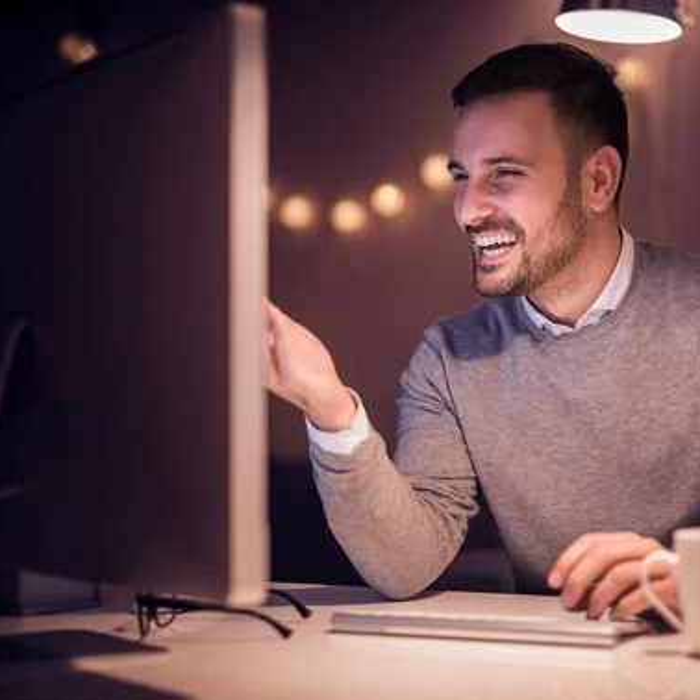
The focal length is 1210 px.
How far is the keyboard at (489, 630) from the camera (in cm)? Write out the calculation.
Edge pixels: (329, 619), (645, 634)
Real span ≈ 34.6 cm
Span in pixels = √((645 - 329)² + (634 - 619)²) = 316 px
Depth = focal length × real span / span in pixels = 1210 × 34.6 / 316 = 132.5 cm
